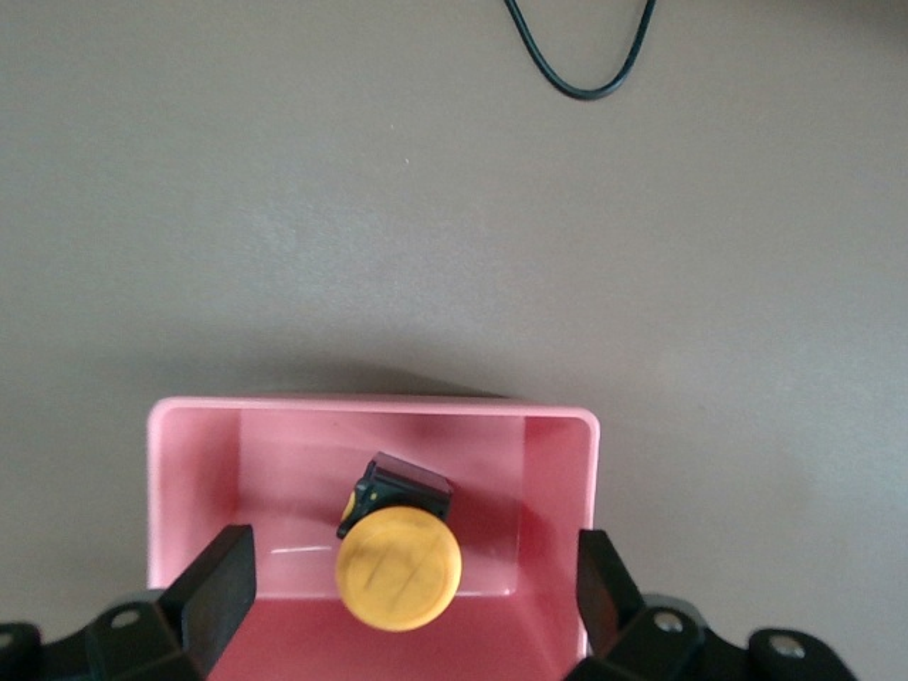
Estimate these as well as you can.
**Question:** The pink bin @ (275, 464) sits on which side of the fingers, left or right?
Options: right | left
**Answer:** left

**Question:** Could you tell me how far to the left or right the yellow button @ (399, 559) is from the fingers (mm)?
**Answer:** left 7 mm

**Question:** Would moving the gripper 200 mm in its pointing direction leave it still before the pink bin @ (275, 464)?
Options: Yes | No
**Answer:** No

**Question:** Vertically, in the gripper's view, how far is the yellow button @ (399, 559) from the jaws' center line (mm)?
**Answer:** down 7 mm

